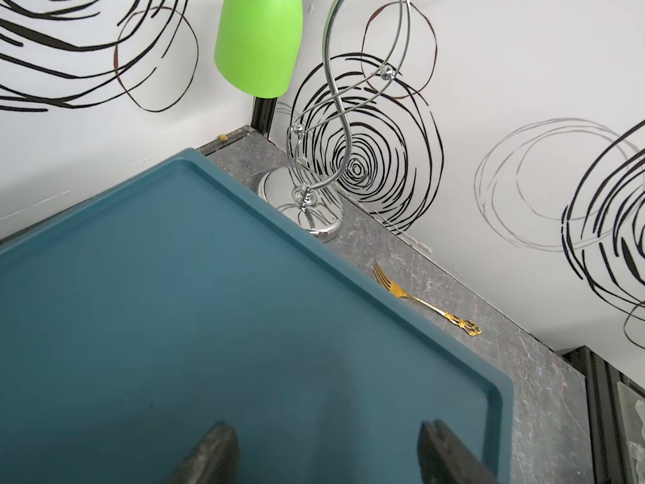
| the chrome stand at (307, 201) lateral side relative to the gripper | left |
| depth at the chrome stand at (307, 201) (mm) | 491 |
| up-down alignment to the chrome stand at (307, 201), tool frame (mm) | down: 59 |
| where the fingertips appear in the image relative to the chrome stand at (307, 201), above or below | below |
